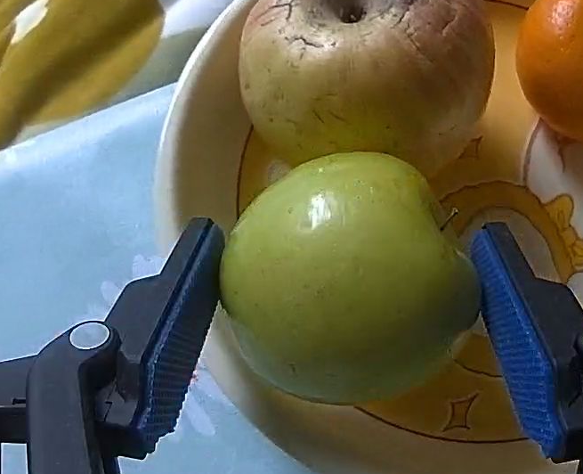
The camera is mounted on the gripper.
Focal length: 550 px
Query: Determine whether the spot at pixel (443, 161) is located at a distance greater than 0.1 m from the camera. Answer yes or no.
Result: yes
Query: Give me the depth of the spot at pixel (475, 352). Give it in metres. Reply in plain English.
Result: Looking through the camera, the spot at pixel (475, 352) is about 0.156 m away.
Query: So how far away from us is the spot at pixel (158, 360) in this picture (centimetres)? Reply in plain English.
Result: The distance between the lens and the spot at pixel (158, 360) is 8.3 cm.
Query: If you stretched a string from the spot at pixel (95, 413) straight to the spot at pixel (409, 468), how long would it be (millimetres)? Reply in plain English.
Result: Measured in 3D, the distance from the spot at pixel (95, 413) to the spot at pixel (409, 468) is 84 mm.
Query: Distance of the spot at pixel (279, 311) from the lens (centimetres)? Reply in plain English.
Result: Seen from the camera, the spot at pixel (279, 311) lies at a depth of 9.8 cm.
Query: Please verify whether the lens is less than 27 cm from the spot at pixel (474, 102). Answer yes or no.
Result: yes
